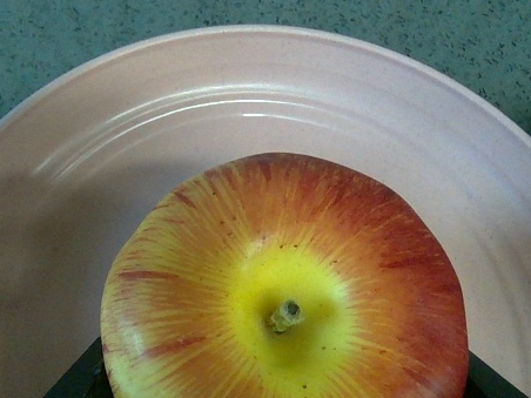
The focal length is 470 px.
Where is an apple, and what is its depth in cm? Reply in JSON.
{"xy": [284, 322], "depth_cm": 7.5}
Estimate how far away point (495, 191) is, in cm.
14.5
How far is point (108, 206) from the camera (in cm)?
15.1
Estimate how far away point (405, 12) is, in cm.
20.6
